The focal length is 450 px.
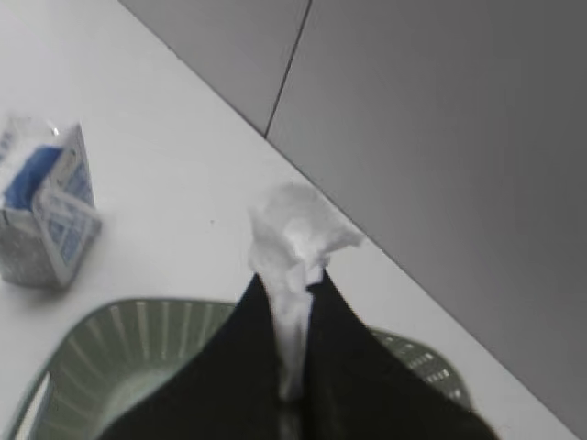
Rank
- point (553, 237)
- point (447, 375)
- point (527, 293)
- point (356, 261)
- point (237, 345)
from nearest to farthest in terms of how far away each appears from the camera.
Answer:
point (237, 345)
point (447, 375)
point (553, 237)
point (527, 293)
point (356, 261)

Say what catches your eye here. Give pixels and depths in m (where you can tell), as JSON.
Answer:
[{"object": "white waste paper wad", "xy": [296, 242]}, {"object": "sage-green basket", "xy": [118, 321], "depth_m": 0.231}]

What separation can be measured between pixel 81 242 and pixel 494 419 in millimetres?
314

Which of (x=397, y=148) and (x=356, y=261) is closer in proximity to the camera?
(x=397, y=148)

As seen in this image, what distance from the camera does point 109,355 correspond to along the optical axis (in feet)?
0.826

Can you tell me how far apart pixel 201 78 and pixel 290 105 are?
0.435ft

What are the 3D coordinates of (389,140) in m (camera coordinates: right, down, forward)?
(0.069, -0.046, 0.330)

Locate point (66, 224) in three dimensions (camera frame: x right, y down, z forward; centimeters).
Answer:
(-13.7, 1.2, 27.2)

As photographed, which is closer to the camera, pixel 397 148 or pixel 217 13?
pixel 397 148

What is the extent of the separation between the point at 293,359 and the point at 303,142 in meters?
0.319

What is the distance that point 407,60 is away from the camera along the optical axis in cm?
29.4

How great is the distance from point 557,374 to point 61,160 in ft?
1.151

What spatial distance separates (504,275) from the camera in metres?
0.312

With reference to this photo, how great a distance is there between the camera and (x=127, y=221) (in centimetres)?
34.3

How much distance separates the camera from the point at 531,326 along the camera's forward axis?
1.038ft

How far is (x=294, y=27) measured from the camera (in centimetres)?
35.6

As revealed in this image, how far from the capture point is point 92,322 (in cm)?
21.6

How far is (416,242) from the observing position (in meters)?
0.354
